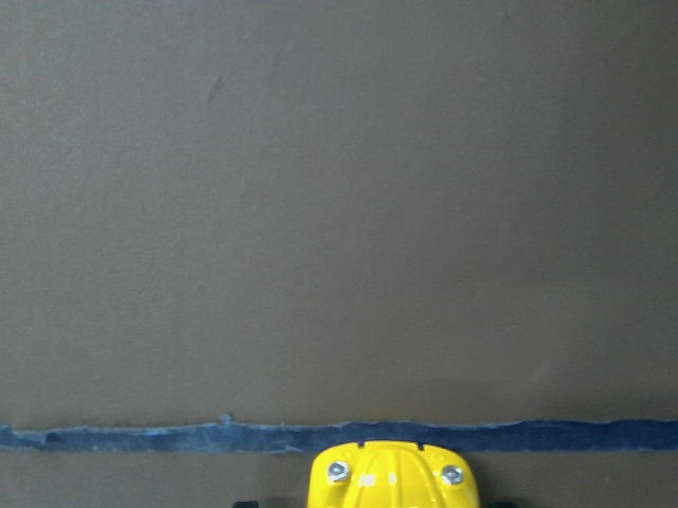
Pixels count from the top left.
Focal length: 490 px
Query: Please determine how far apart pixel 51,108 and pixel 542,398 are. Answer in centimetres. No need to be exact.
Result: I get 18 cm.
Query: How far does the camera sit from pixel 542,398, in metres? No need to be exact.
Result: Maybe 0.15 m.
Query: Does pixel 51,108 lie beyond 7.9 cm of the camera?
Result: yes
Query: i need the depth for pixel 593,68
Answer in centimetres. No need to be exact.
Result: 16 cm or so.
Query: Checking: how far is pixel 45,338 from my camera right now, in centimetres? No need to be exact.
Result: Maybe 15 cm.
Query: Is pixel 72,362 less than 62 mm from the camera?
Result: no
